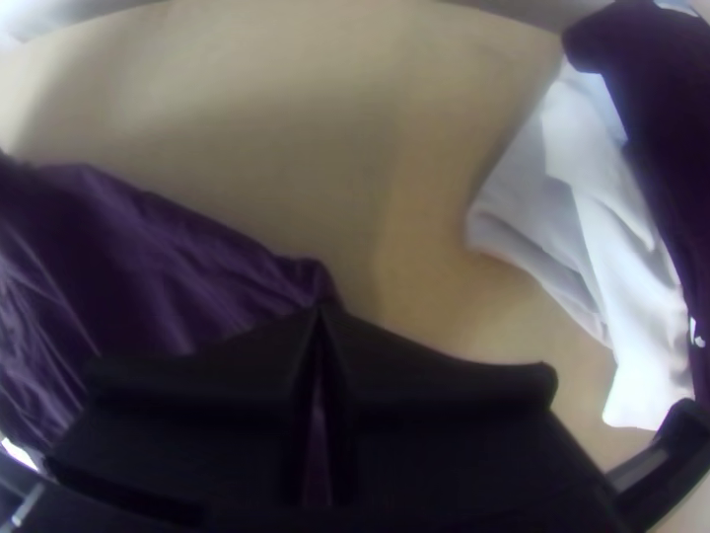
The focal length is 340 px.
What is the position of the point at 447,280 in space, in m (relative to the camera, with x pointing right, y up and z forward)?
(0.059, -0.010, 0.211)

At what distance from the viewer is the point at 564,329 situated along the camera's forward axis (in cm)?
20.6

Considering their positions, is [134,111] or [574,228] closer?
[574,228]

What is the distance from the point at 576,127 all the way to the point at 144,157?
29.9cm

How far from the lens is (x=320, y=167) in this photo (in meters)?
0.212

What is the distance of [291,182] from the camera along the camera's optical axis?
215 mm

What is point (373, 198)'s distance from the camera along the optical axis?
21.1 centimetres

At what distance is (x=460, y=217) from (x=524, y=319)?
8.3 centimetres

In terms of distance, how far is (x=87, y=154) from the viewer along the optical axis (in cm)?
22.9

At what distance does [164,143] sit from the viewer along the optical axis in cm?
22.1

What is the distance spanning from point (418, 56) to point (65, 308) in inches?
13.82

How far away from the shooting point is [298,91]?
209 mm

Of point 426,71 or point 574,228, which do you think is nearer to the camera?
point 574,228

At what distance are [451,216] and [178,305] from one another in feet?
0.636

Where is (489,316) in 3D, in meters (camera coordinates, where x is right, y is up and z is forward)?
(0.089, -0.034, 0.210)

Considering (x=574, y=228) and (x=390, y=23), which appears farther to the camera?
(x=390, y=23)

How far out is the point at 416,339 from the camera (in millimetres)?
216

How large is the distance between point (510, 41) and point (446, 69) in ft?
0.205

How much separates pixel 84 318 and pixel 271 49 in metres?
0.267

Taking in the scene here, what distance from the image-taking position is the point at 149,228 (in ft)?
0.680

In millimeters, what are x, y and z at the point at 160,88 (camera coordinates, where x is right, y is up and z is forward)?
(-161, 145, 218)
